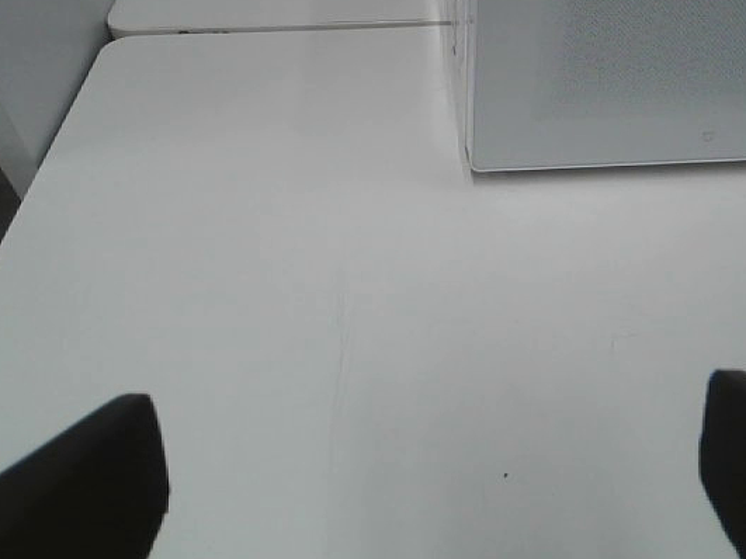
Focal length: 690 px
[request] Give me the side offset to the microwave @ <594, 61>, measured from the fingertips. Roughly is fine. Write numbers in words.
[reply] Right: one hundred nine millimetres
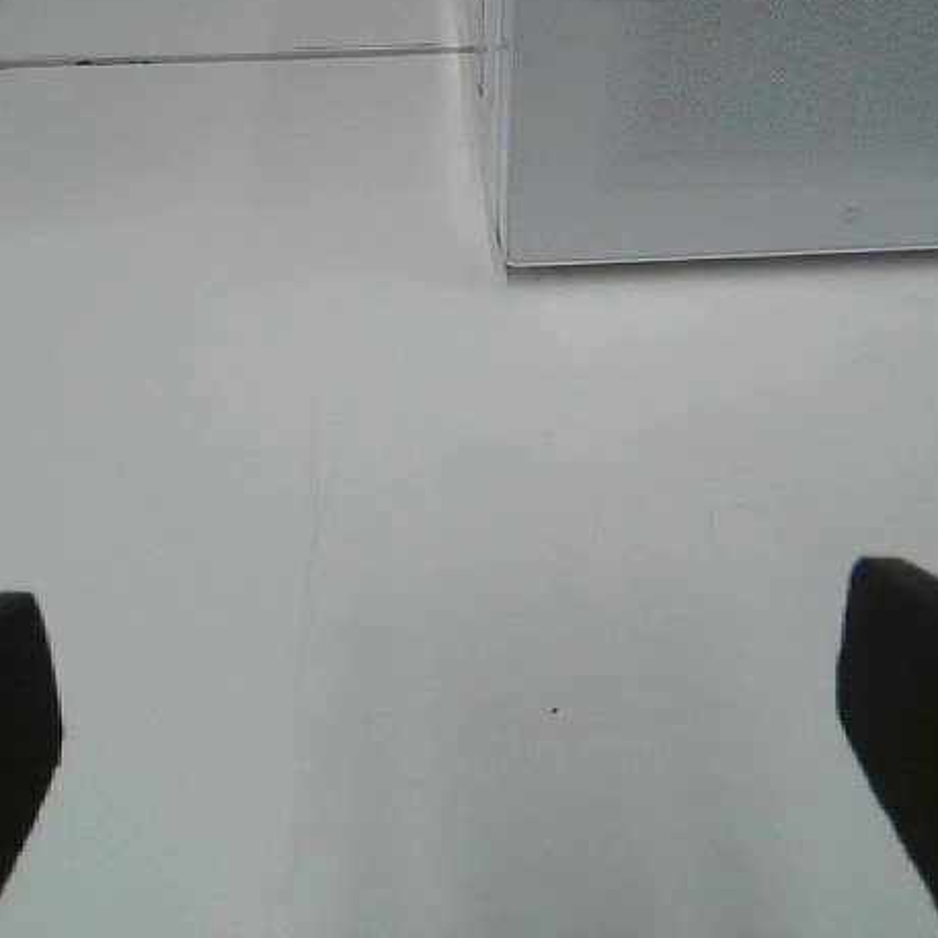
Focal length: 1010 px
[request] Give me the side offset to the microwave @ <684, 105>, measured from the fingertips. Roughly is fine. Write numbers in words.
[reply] Right: one hundred ten millimetres
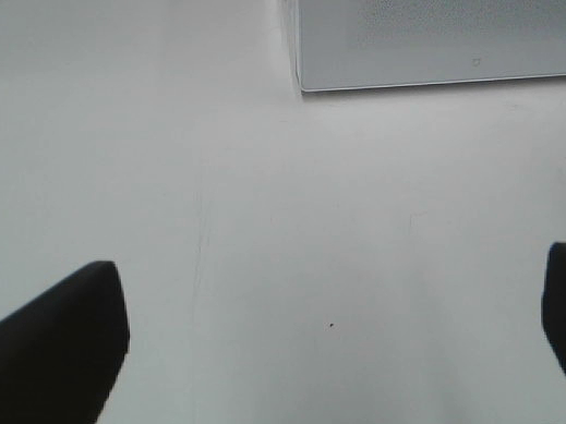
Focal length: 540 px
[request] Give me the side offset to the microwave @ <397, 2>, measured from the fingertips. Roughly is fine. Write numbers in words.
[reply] Right: fifty-seven millimetres
